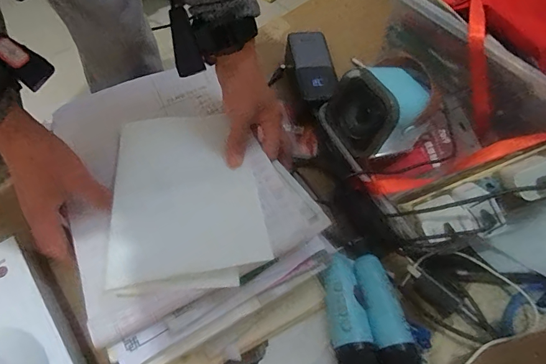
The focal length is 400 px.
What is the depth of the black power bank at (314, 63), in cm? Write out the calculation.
Edges: (299, 32), (320, 103)
Real size ≈ 10.0 cm
Size in the image = √((320 − 299)² + (103 − 32)²) = 74 px
Depth = focal length × real size ÷ size in the image = 400 × 10.0 ÷ 74 = 54.1 cm
